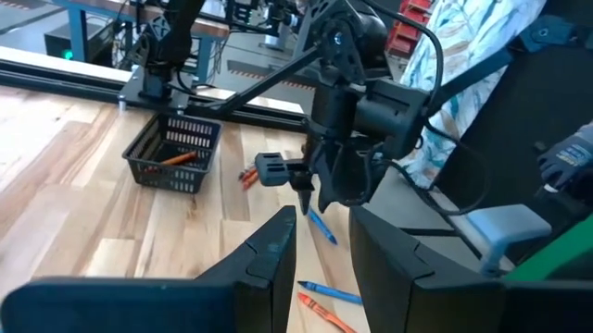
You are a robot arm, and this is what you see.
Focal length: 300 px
- Left/right offset of the orange crayon at column 326, row 314 with respect to the end effector? In millimeters, please.
= 21 right
- How distant is the blue crayon at column 309, row 286 from the gripper fingertips? In millimeters, please.
= 279
- Up-down offset from the TCP line to the orange crayon at column 326, row 314, per the wrist camera? In millimeters, please.
= 215 down
- Tell me how much farther the gripper must advance to line up with the orange crayon at column 326, row 314. In millimeters, please.
= 164
